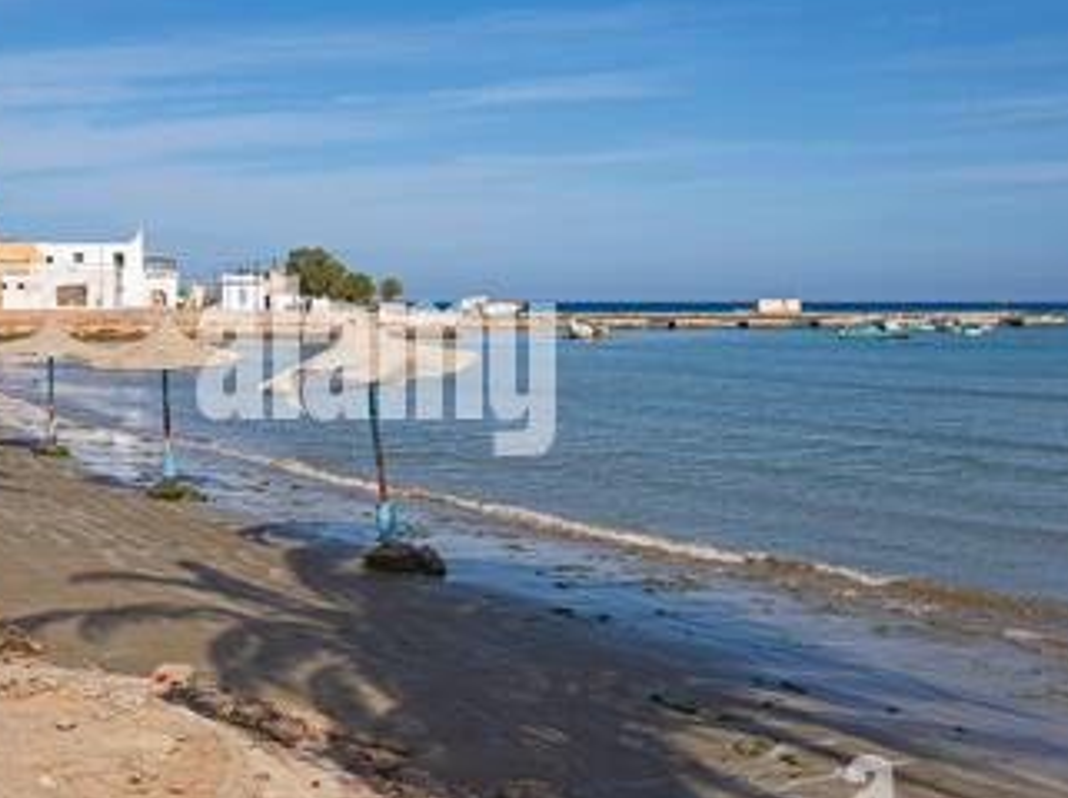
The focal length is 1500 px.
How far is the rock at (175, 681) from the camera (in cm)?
895.3
